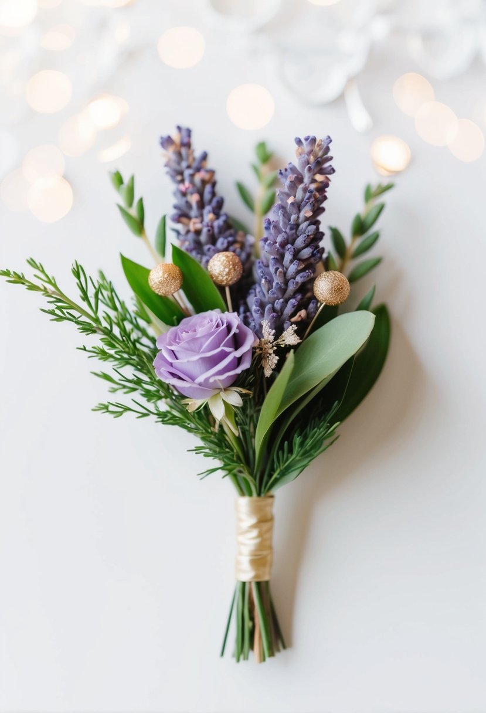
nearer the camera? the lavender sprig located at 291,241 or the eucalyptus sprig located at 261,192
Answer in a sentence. Checking the lavender sprig located at 291,241 against the eucalyptus sprig located at 261,192, the one with less depth is the lavender sprig.
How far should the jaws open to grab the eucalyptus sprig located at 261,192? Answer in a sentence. In reality, the eucalyptus sprig located at 261,192 is 13 mm wide.
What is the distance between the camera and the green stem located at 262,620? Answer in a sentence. The estimated depth of the green stem located at 262,620 from the camera is 271 mm.
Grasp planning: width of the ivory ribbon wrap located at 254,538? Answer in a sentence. The real width of the ivory ribbon wrap located at 254,538 is roughly 11 mm.
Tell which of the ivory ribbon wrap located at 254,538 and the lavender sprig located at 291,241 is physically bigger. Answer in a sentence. When the lavender sprig located at 291,241 is compared to the ivory ribbon wrap located at 254,538, the one with the greater longest dimension is the lavender sprig.
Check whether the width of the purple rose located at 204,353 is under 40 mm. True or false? True
